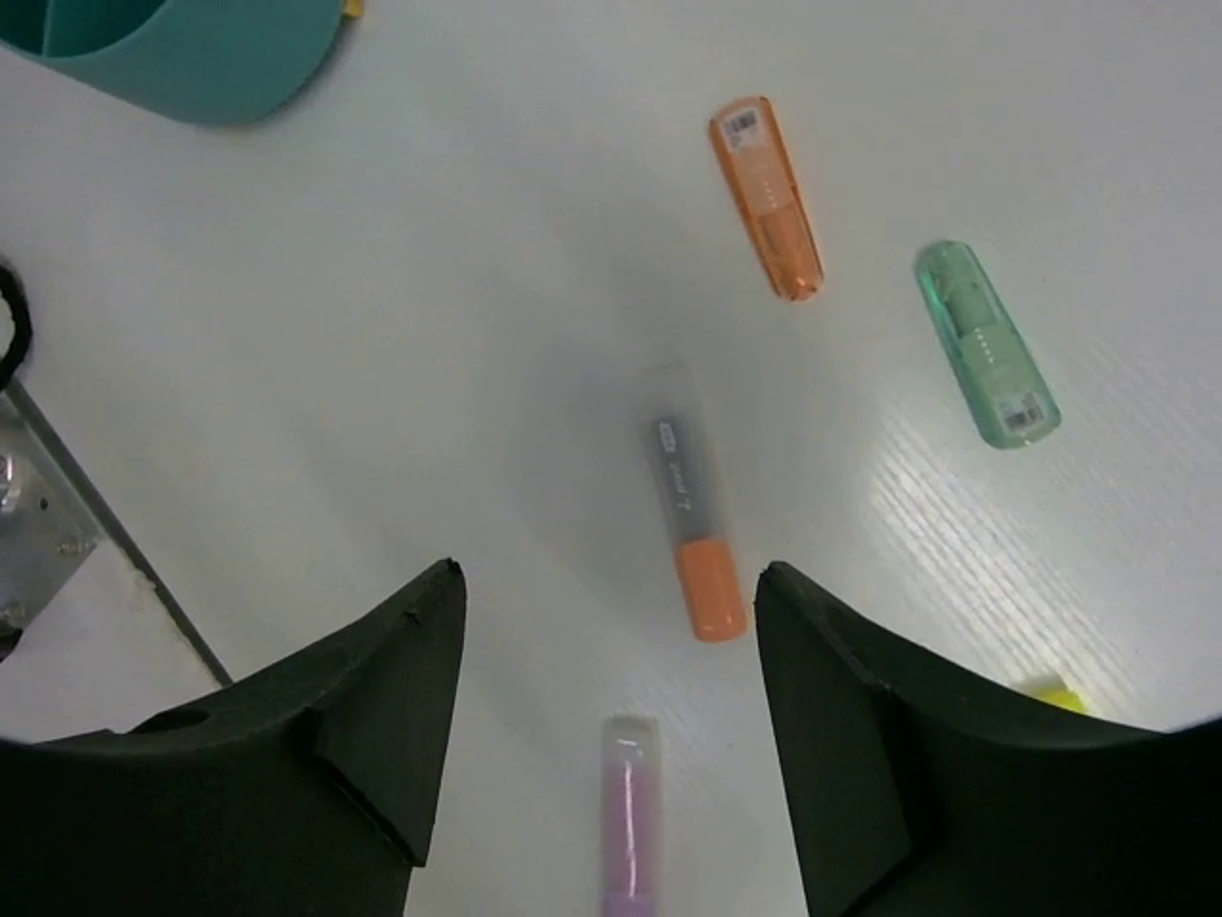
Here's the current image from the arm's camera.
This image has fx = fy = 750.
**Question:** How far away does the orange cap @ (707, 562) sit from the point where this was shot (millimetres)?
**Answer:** 318 mm or so.

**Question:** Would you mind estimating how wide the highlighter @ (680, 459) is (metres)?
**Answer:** Close to 0.023 m.

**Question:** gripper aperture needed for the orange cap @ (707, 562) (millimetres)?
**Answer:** I'd say 23 mm.

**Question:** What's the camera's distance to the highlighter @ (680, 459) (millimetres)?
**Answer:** Looks like 322 mm.

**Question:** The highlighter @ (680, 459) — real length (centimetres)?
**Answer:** Maybe 12.1 cm.

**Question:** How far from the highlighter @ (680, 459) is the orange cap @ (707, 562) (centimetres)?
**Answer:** Roughly 4.5 cm.

